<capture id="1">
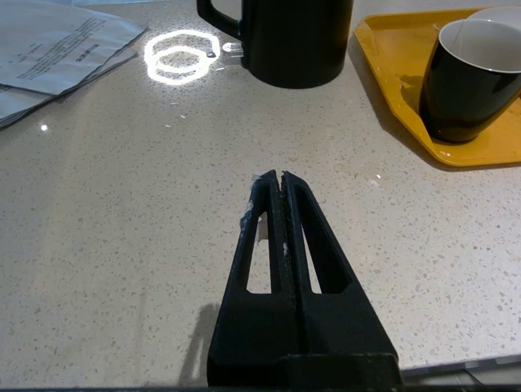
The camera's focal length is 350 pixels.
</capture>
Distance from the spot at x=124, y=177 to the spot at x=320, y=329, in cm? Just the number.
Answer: 32.4
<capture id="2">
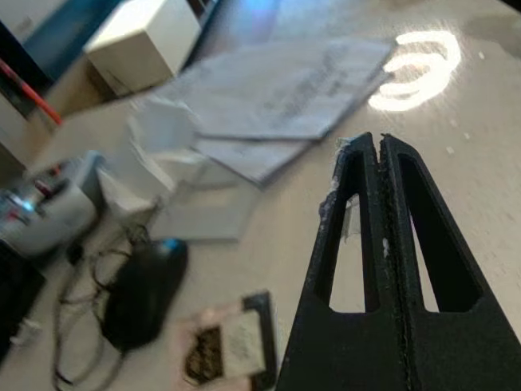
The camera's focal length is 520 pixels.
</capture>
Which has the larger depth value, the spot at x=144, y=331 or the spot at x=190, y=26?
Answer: spot at x=190, y=26
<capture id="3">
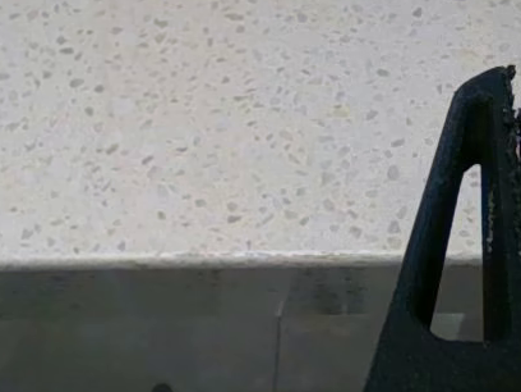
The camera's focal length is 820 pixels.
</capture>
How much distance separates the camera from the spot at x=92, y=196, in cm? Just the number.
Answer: 25.6
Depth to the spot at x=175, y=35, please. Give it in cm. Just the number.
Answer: 28.5
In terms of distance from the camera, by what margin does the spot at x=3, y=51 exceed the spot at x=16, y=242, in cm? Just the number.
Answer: 3.8
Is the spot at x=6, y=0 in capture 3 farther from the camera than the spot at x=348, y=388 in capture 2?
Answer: yep
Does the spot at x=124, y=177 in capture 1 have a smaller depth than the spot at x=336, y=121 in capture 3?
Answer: nope
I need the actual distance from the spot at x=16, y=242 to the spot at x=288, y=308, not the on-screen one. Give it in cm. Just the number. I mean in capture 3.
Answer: 7.9
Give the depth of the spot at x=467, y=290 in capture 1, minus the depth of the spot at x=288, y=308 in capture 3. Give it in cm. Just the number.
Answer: 3.9
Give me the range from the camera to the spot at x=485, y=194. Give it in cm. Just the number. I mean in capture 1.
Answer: 34.8
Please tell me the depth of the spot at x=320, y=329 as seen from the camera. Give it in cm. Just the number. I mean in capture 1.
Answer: 7.6
